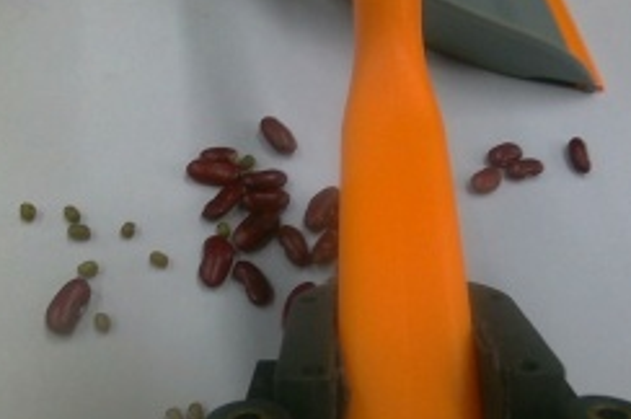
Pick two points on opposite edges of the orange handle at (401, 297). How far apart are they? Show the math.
Actual span ≈ 2.0 cm
Endpoints: (340, 298), (466, 297)
Span in the image = sqrt((466 - 340)^2 + (298 - 297)^2) = 126 px
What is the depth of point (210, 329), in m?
0.154
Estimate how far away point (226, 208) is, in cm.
17.1
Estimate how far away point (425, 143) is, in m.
0.096
